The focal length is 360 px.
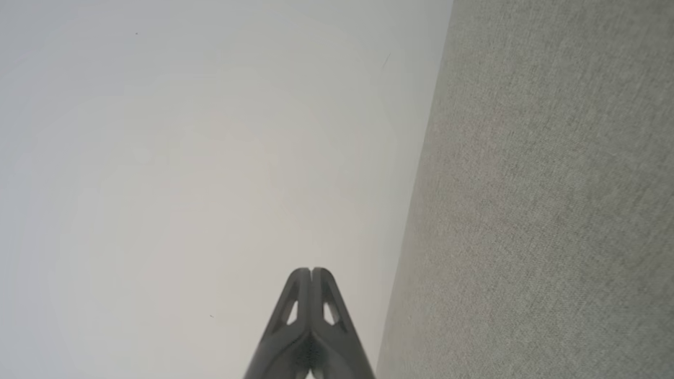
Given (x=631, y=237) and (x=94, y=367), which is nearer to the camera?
(x=631, y=237)

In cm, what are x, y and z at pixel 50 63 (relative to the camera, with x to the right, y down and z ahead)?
(-39.1, -17.4, 45.8)

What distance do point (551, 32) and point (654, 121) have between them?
7.5 centimetres

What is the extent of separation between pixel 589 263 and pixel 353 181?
0.46 meters

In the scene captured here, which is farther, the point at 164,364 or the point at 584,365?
the point at 164,364

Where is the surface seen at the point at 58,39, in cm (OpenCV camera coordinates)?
(-37.1, -20.2, 44.8)

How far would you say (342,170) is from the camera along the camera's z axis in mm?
597

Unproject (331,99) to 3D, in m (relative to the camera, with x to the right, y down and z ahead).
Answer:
(-0.009, -0.136, 0.555)

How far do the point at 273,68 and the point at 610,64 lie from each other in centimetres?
44.5

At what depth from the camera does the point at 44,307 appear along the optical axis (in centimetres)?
59.8

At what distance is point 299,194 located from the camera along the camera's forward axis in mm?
600

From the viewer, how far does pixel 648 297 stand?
0.13 m

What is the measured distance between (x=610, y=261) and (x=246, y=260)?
56.4 cm

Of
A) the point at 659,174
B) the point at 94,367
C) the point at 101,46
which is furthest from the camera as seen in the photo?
the point at 94,367

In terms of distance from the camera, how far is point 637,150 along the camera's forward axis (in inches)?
5.42

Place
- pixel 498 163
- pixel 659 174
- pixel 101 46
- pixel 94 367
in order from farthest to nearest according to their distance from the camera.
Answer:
pixel 94 367
pixel 101 46
pixel 498 163
pixel 659 174

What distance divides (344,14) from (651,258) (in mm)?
479

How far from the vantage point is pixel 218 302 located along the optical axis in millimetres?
653

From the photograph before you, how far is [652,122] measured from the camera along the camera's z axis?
0.13 metres

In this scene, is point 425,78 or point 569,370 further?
point 425,78

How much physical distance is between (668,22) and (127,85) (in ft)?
1.81

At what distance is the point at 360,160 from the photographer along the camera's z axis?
0.59 meters

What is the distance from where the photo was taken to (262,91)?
53.4 cm
